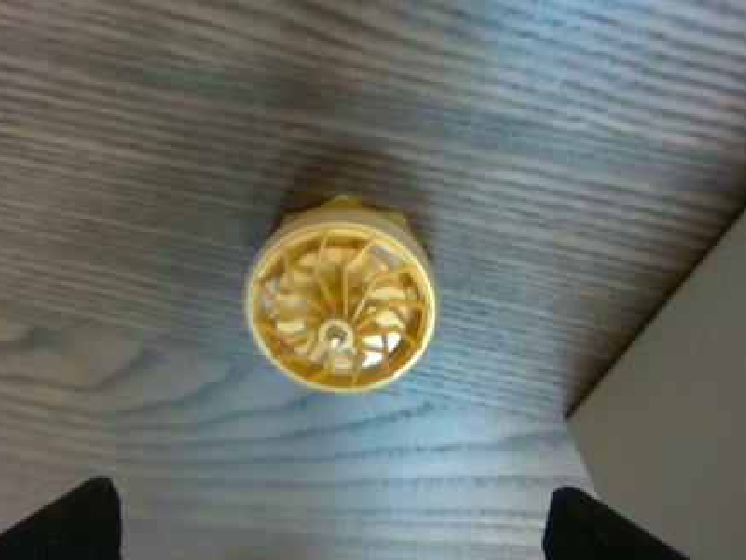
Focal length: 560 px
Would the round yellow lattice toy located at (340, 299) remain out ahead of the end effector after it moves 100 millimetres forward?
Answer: No.
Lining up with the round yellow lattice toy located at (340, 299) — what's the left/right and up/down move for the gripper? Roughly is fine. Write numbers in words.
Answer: Two millimetres to the right, then twelve millimetres up.
